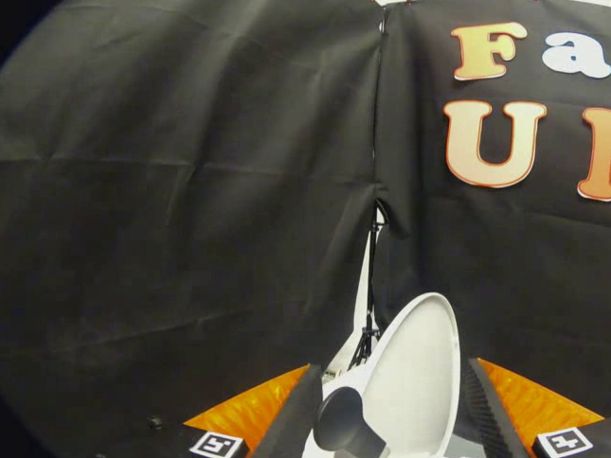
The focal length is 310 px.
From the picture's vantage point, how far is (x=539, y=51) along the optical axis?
676mm

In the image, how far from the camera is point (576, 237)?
2.265 feet

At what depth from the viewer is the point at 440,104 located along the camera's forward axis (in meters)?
1.074

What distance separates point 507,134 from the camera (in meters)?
0.861

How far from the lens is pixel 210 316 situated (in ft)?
2.762

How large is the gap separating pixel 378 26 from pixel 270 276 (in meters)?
1.296

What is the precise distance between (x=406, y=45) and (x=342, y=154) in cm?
69.3

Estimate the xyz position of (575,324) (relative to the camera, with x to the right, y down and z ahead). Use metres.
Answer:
(0.886, 0.385, 0.682)

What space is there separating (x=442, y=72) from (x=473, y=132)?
1.167 ft

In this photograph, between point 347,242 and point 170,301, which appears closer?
point 170,301

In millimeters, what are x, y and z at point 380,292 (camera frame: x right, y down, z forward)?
(351, 355, 1412)

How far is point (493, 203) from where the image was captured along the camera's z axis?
0.935 metres

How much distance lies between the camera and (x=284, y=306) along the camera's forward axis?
42.08 inches

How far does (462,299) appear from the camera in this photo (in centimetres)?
106.3

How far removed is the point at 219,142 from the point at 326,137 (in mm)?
430

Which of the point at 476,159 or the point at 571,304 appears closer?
the point at 571,304
